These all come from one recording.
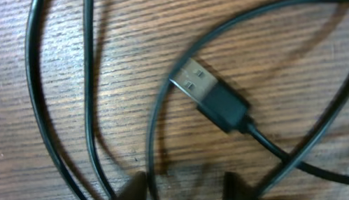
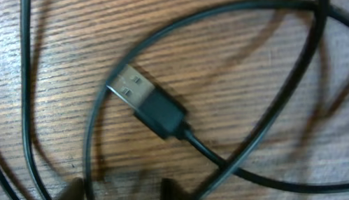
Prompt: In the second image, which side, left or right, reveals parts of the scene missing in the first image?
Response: right

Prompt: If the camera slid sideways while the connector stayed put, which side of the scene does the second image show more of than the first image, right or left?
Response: right

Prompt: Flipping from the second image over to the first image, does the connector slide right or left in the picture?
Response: right

